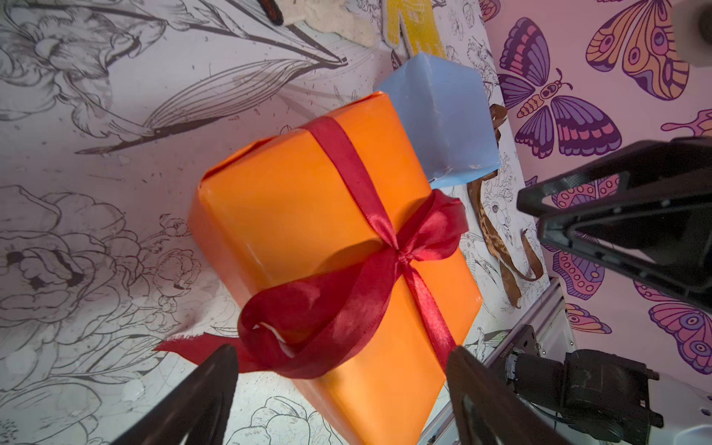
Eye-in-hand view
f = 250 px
**Question:** What's the straight-line gap from fingertip to the shiny red satin bow at (x=400, y=253)? A rough figure will do.
**Answer:** About 7 centimeters.

